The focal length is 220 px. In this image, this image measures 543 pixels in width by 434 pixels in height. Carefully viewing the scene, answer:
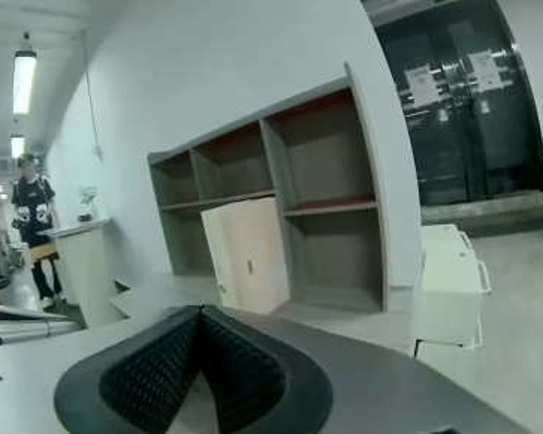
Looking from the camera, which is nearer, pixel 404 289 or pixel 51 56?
pixel 404 289

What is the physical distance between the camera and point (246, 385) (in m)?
0.08

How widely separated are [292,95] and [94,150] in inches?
64.82

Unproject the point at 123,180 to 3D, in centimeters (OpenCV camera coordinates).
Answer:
(-95.6, -23.0, 124.3)

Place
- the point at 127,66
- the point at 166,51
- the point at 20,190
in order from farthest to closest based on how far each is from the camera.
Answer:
the point at 20,190
the point at 127,66
the point at 166,51

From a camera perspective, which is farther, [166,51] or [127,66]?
[127,66]

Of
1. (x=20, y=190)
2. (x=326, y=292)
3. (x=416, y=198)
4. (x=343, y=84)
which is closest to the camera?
(x=343, y=84)

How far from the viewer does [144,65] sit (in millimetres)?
901

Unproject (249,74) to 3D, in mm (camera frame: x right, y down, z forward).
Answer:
(-56, -487, 686)

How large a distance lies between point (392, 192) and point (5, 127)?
435.3cm

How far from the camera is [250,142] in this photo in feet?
2.48

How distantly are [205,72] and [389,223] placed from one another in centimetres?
83.0

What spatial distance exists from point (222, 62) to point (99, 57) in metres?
1.27

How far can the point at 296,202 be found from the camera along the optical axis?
715 millimetres

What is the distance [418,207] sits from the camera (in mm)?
588

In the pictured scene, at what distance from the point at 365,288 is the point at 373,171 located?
371mm

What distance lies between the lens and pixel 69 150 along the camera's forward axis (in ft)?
5.65

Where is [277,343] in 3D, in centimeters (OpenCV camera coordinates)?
(0.4, 4.3, 7.5)

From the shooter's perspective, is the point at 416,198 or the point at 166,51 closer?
the point at 416,198

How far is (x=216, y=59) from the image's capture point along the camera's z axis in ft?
2.36

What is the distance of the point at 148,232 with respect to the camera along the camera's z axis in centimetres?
122.2

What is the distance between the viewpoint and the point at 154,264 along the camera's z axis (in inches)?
50.00

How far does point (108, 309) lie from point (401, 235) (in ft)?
5.30
